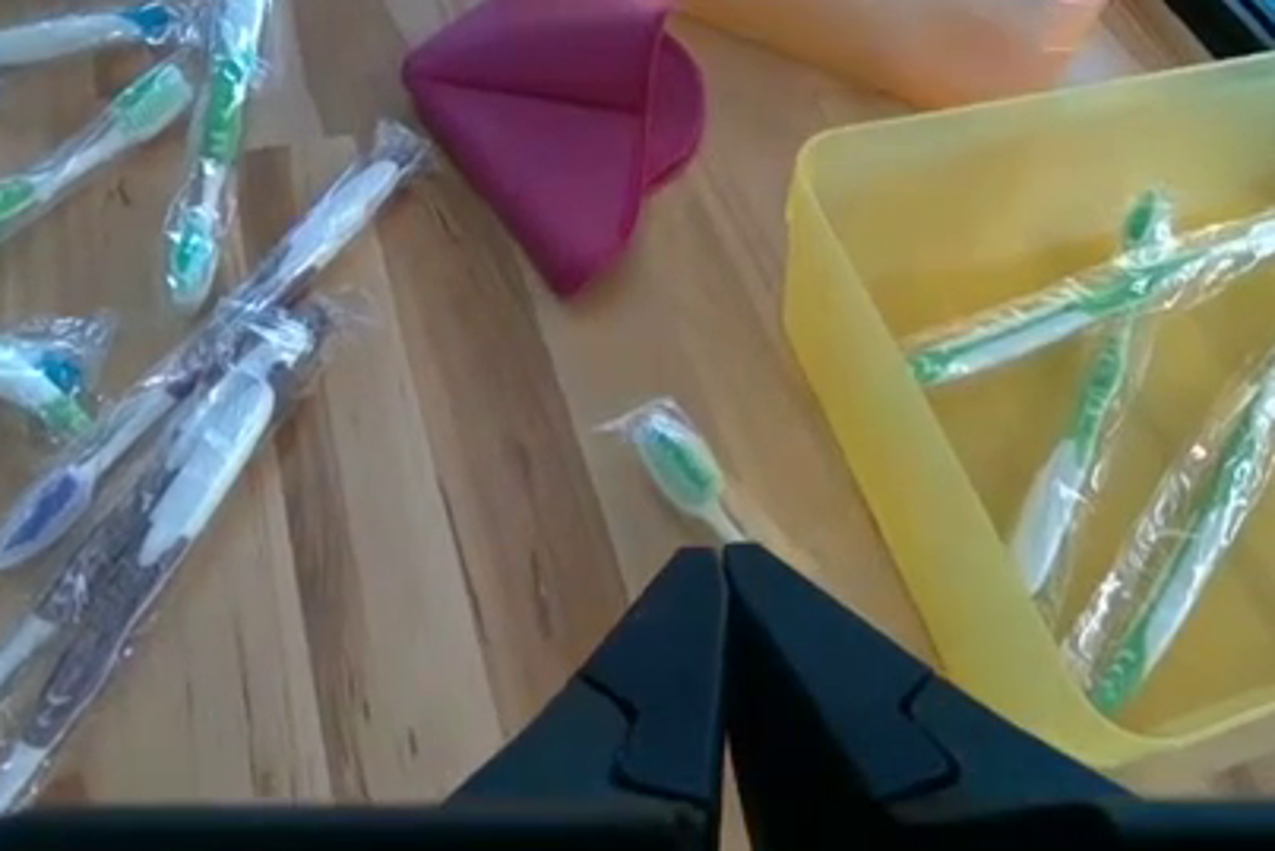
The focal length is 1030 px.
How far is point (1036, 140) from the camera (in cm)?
32.7
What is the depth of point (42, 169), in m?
0.348
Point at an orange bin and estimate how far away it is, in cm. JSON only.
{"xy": [915, 23], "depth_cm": 38.2}
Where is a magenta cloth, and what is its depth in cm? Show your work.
Position in the image: (548, 83)
Opposite edges: (476, 186), (668, 36)
Apparent size = sqrt((668 - 476)^2 + (186 - 36)^2) = 244 px
True size ≈ 9.0 cm
Distance from the camera = focal length * true size / apparent size = 1030 * 9.0 / 244 = 38.0 cm
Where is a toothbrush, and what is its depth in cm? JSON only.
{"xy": [197, 216], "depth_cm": 33.7}
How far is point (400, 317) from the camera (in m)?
0.332
